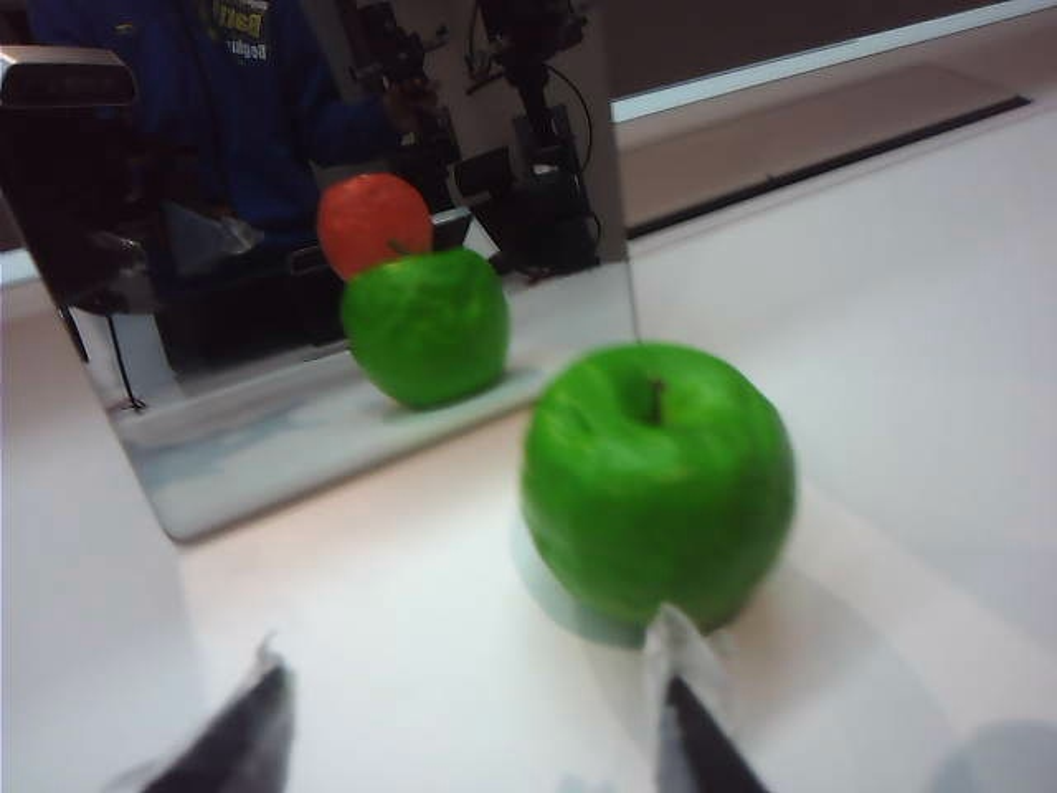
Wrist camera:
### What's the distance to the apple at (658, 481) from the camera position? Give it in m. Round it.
The apple at (658, 481) sits about 0.19 m away.

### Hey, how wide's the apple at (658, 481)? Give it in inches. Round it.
Best guess: 3 in.

